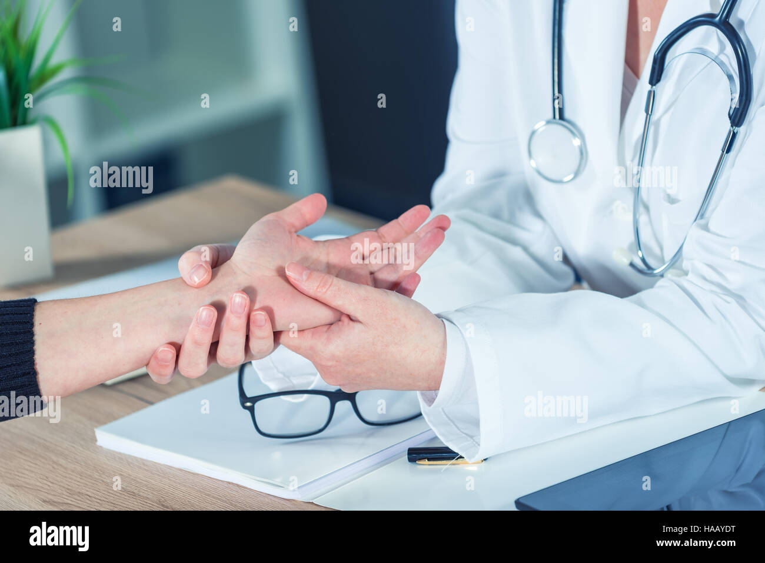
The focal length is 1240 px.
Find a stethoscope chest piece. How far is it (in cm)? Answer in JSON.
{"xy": [557, 150], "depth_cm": 103.1}
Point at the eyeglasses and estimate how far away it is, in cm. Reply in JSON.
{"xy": [321, 408], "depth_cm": 92.1}
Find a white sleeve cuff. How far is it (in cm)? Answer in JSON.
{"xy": [454, 397], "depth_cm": 85.7}
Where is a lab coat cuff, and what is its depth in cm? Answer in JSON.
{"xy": [476, 392], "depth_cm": 85.5}
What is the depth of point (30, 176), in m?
1.133
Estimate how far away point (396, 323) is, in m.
0.844
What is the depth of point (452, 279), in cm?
102.3
